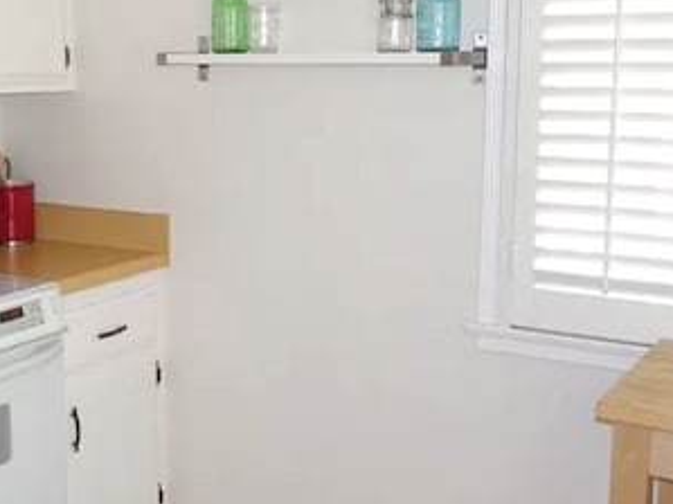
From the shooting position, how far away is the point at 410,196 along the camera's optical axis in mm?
2610

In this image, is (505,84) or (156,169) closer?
(505,84)

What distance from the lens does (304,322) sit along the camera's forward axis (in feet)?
9.24

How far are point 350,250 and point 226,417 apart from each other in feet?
2.21

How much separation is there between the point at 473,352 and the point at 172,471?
1.07 meters

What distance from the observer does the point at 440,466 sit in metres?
2.70

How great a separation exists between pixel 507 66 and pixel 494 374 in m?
0.76

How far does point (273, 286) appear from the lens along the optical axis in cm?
285

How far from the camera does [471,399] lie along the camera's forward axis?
8.64 ft

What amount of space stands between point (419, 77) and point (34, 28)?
113 cm

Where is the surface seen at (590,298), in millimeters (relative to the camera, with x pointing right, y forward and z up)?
(582, 2431, -105)

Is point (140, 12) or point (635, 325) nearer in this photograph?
point (635, 325)

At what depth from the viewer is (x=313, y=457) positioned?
2.87m

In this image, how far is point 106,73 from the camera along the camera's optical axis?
9.77 feet

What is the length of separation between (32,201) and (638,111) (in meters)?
1.82

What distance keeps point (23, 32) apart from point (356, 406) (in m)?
1.41

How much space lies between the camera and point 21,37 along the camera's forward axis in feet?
9.09

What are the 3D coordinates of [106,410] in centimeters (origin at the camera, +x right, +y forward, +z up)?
(-65, 279, -45)

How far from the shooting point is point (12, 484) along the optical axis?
2.37 m

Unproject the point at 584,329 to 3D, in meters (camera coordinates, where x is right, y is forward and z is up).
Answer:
(0.57, 2.45, -0.18)

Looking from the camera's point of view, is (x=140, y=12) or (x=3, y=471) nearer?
(x=3, y=471)
